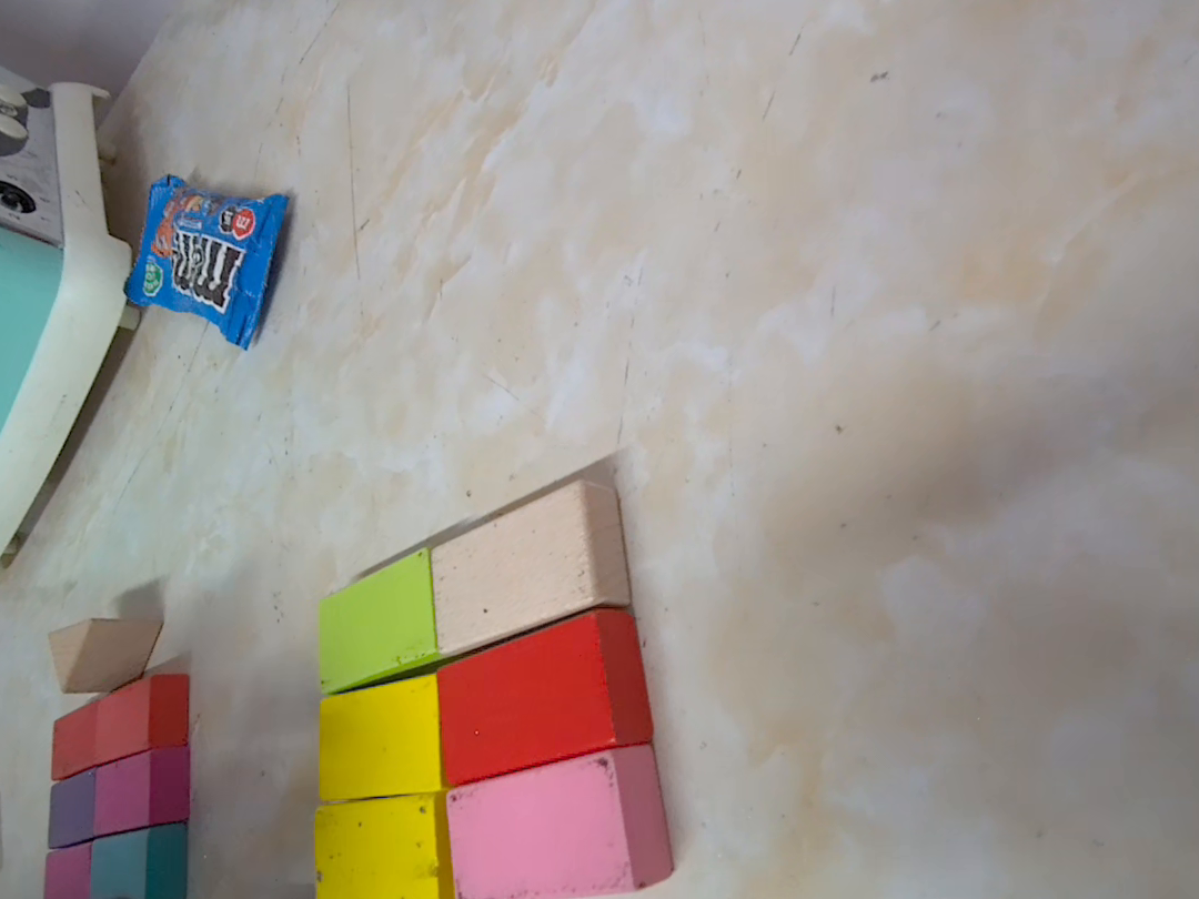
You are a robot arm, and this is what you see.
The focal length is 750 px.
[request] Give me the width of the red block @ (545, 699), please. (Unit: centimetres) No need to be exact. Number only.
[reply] 3
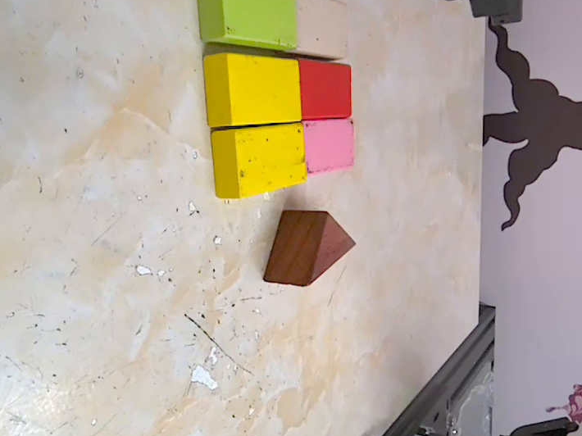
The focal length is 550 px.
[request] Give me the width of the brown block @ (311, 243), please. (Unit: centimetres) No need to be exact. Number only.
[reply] 4
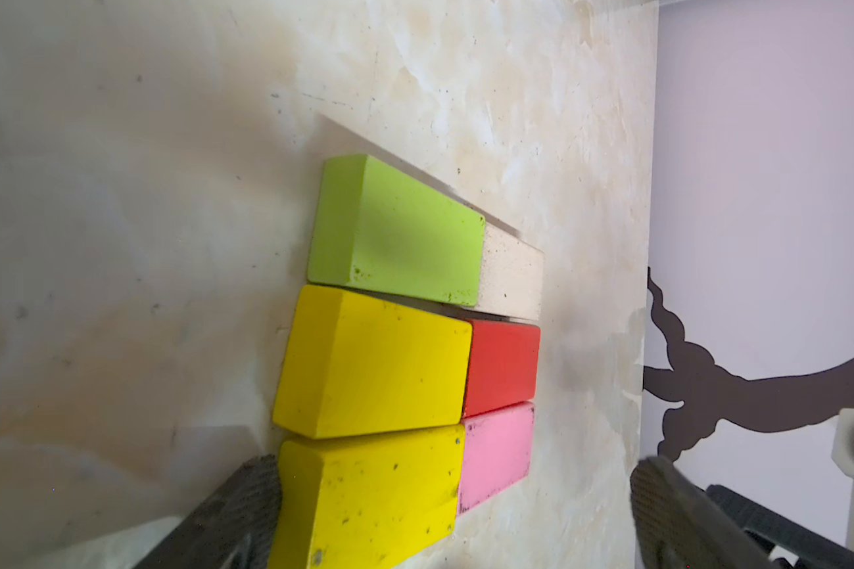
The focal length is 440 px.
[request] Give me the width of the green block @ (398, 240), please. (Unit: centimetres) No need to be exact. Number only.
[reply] 3
